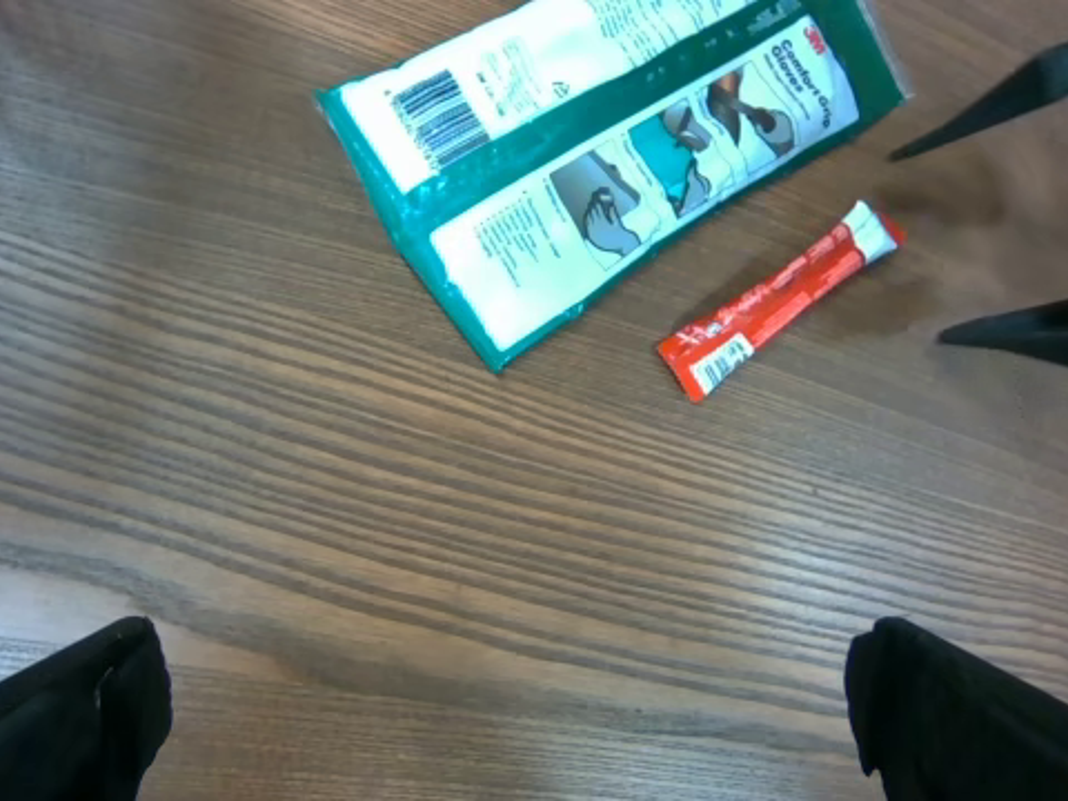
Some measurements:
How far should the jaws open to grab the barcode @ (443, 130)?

My estimate is 1.1 in.

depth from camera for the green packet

Looks like 12.9 in.

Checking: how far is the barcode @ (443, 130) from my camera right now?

I'd estimate 12.3 in.

